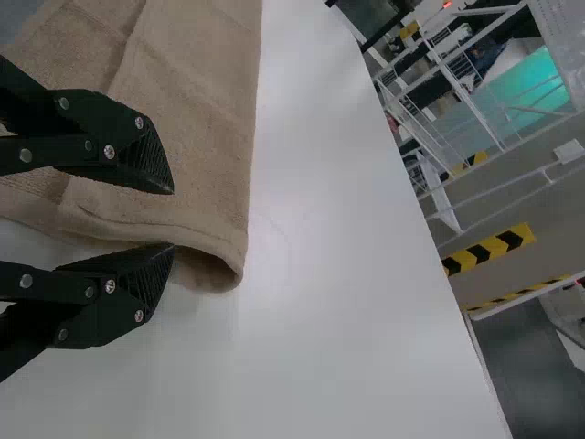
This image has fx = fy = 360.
Looking at pixel <356, 351> and pixel <225, 389>, the one further back is pixel <356, 351>.
The vector from pixel <564, 390> to the towel @ <197, 119> has a length of 5.27 metres.
The depth gap between pixel <31, 235> and the farther pixel <564, 390> is 3.85 metres.
Pixel <516, 412> lies at a distance from pixel <225, 389> of about 3.36 metres.
